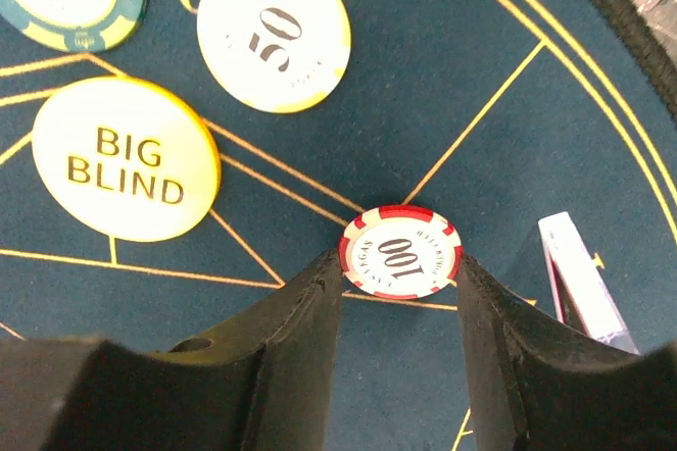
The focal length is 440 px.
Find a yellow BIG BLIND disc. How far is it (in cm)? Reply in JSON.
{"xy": [123, 145], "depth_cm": 12.5}
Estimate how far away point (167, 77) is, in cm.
12.2
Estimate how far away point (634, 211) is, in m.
0.155
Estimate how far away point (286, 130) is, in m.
0.132
